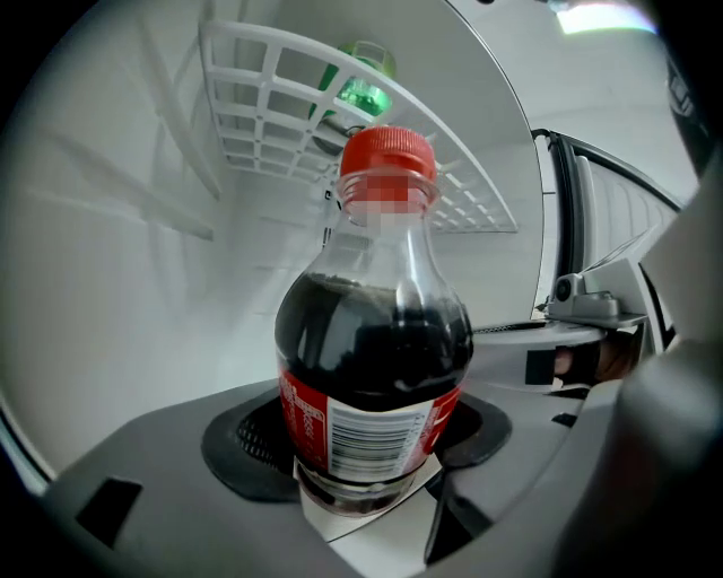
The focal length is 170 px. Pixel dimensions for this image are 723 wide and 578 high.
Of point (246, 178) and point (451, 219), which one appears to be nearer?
point (246, 178)

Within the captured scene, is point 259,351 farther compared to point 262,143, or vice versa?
point 259,351

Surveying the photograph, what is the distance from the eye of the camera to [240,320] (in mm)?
180

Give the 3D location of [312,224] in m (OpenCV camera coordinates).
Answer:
(-0.064, -0.088, 0.210)

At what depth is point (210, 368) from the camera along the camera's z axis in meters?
0.16

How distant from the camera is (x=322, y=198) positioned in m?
0.21

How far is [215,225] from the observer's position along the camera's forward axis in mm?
134

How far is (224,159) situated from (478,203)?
267 mm

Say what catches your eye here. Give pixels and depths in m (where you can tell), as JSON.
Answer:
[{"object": "small cola bottle", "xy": [373, 361], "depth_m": 0.048}, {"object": "white wire shelf", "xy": [339, 123]}]

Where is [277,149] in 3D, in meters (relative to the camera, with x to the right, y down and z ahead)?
(-0.073, -0.123, 0.114)

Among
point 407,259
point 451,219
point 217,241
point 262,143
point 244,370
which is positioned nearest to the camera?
point 407,259

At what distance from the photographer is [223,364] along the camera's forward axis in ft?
0.56

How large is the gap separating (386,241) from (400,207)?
0.61 inches

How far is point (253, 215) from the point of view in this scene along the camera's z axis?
16.9 cm

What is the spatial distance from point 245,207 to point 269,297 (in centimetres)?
11.2

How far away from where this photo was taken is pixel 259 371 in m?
0.20

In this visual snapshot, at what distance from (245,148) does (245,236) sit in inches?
3.72

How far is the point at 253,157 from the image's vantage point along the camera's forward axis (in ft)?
0.40
